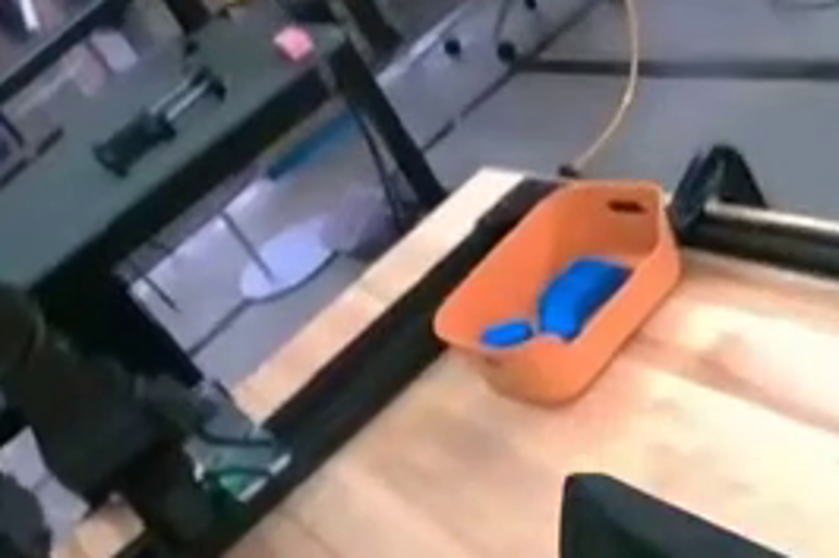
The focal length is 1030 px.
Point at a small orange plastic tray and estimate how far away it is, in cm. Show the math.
Position in the image: (597, 222)
Endpoints: (487, 375), (658, 190)
Size in the image = √((658 - 487)² + (375 - 190)²) = 252 px
True size ≈ 16.5 cm
Depth = focal length × true size / size in the image = 1030 × 16.5 / 252 = 67.4 cm
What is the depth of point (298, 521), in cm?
70.6
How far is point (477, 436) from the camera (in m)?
0.662
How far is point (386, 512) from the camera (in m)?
0.660
